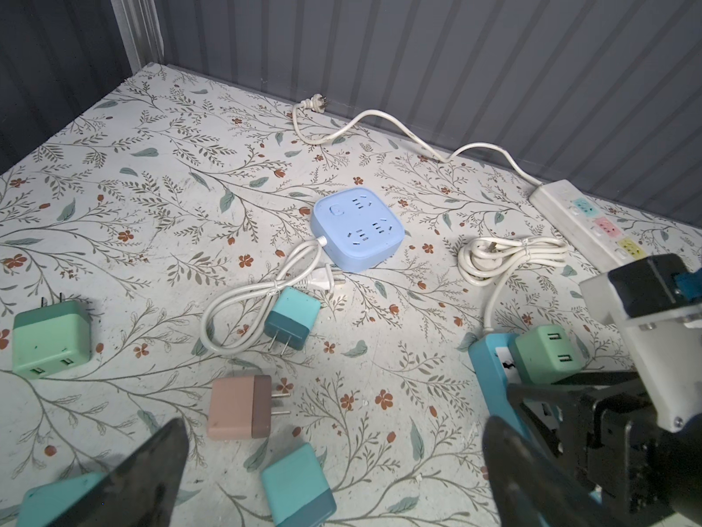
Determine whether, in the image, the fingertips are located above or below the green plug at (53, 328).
below
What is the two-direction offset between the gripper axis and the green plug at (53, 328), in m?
left by 0.217 / down by 0.057
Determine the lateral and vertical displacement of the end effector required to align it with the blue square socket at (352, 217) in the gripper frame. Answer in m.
right by 0.027 / down by 0.026
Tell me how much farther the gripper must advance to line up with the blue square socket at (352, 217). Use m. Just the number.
0.285
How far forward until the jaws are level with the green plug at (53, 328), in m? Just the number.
0.128
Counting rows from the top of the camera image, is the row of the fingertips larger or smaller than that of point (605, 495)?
smaller
